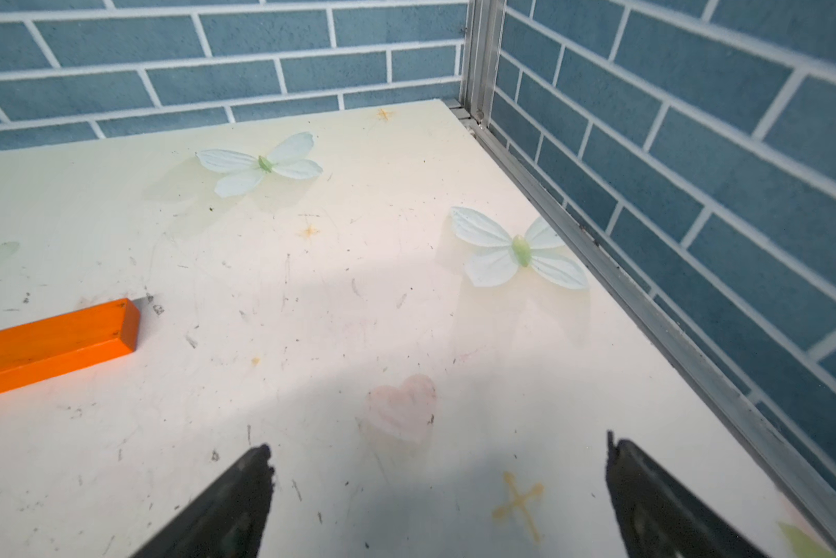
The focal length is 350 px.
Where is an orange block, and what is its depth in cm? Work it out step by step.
Position in the image: (30, 351)
Opposite edges: (24, 324), (39, 382)
Size in pixels = √((39 − 24)² + (382 − 324)²) = 60 px
Physical size ≈ 3.1 cm
Distance from the camera = focal length × physical size ÷ size in pixels = 350 × 3.1 ÷ 60 = 18.1 cm
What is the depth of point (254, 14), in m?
0.348
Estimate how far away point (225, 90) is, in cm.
37.9
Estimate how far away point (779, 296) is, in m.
0.208
